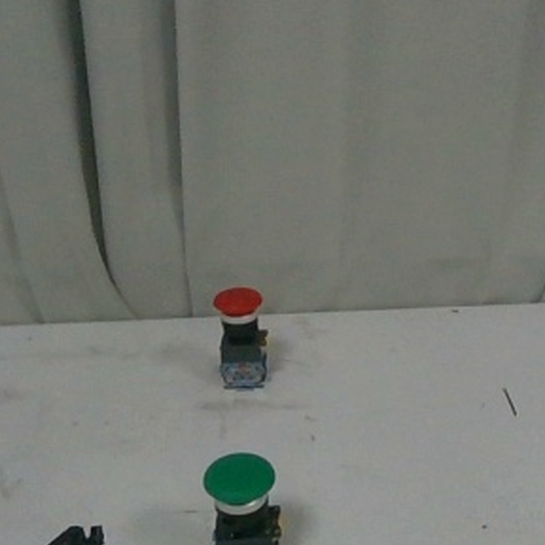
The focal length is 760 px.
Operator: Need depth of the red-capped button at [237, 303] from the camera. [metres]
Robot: About 0.575 meters
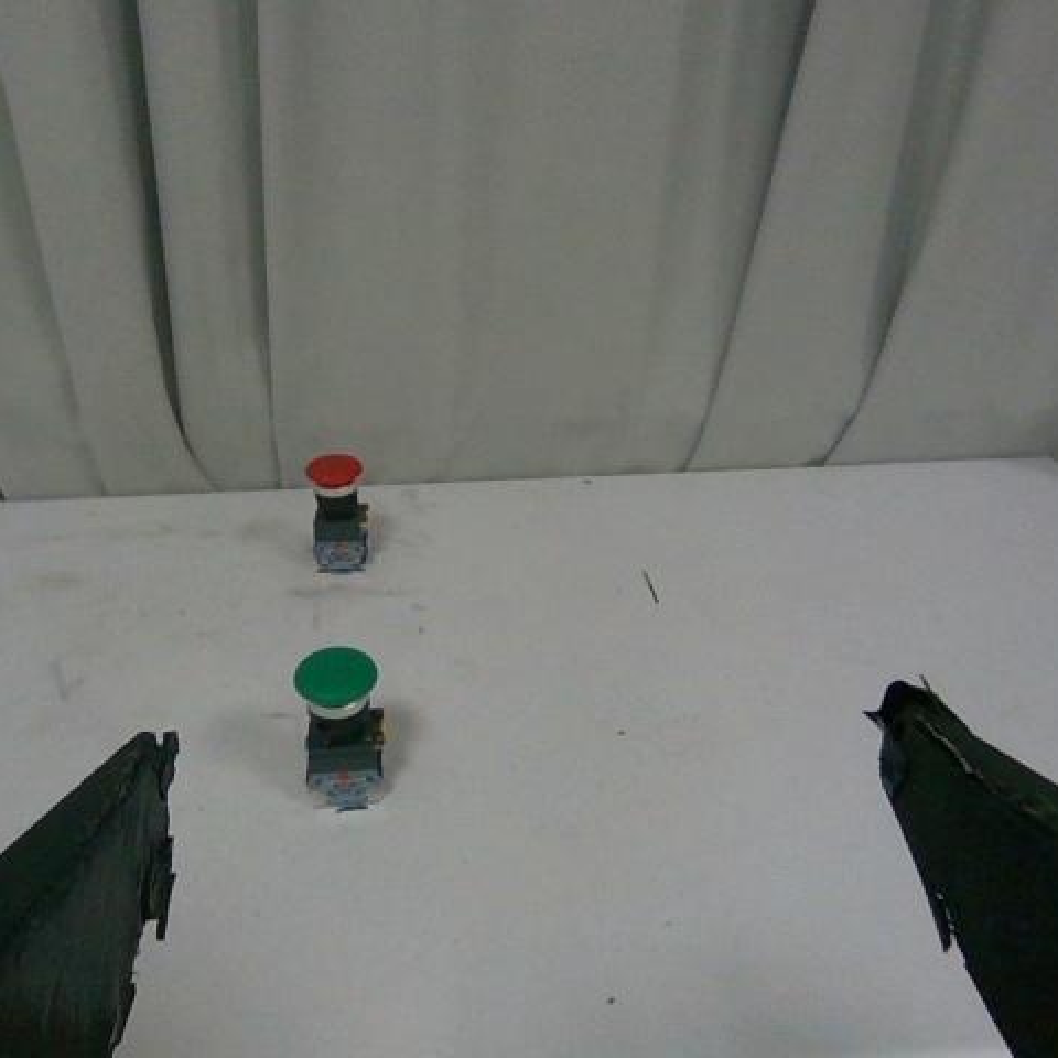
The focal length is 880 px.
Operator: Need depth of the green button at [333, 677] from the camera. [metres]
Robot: About 0.395 meters
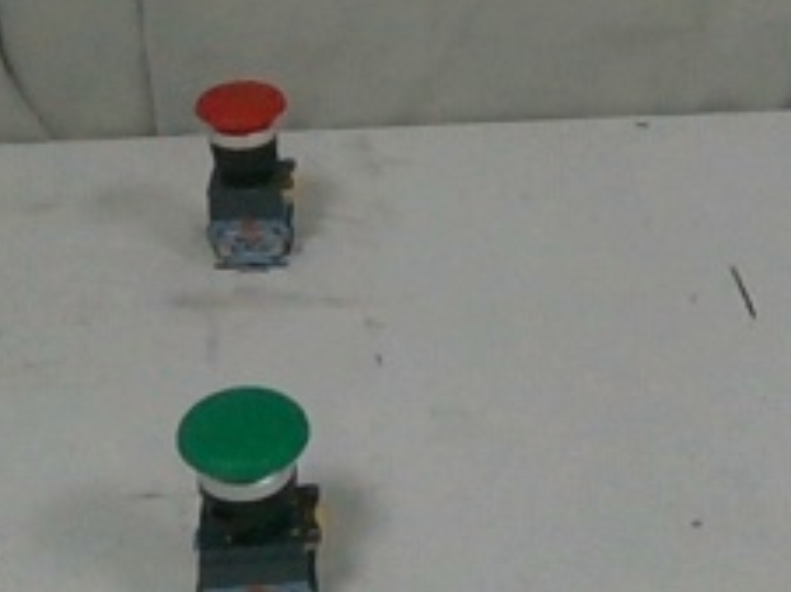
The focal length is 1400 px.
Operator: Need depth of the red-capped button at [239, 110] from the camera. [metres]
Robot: About 0.576 meters
